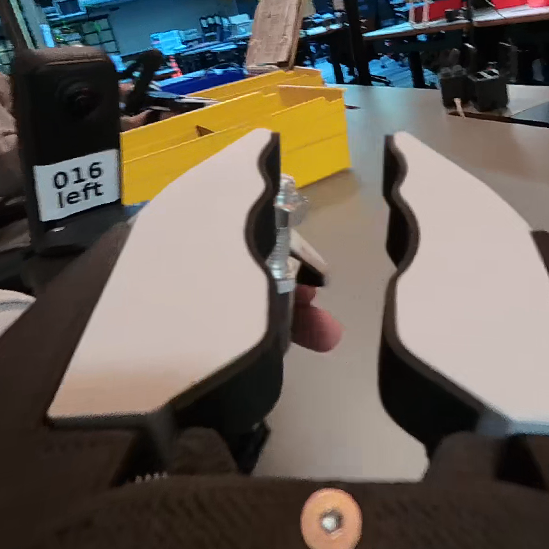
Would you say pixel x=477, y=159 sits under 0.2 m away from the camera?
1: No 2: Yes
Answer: 1
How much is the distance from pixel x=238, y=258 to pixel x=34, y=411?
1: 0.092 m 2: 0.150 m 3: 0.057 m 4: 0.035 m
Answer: 4
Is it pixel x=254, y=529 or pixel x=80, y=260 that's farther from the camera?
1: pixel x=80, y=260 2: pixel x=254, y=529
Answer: 1
